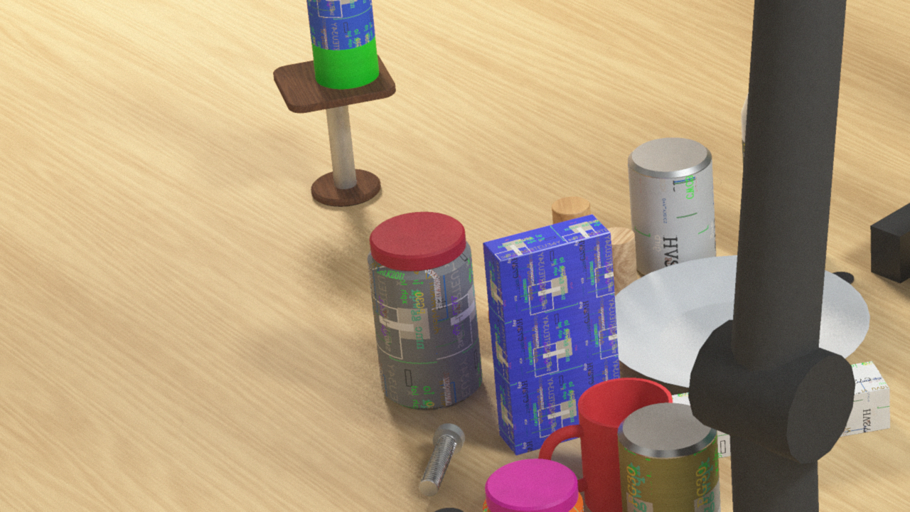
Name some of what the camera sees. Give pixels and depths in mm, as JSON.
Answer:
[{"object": "box", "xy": [549, 326], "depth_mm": 2313}, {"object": "can", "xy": [671, 203], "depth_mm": 2541}]

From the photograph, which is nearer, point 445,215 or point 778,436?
point 778,436

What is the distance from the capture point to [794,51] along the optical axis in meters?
1.943

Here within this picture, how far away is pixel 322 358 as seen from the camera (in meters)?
2.517

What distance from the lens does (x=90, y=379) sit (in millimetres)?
2518

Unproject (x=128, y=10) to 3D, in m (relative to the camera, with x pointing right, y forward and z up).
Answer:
(-0.360, 3.214, 0.271)

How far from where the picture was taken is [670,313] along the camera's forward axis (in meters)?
2.524

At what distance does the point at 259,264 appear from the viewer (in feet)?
8.779

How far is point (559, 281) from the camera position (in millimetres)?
2298

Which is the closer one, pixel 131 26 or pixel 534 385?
pixel 534 385

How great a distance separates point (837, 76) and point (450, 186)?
2.814 feet

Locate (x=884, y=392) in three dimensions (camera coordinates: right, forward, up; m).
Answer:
(0.342, 2.329, -0.109)

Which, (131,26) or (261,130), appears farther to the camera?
(131,26)

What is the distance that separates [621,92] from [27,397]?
0.742 m

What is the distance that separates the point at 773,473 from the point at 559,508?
160 millimetres

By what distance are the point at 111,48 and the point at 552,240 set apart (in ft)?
3.189

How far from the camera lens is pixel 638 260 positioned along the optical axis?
8.503 ft

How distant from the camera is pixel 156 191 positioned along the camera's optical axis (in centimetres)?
282.2
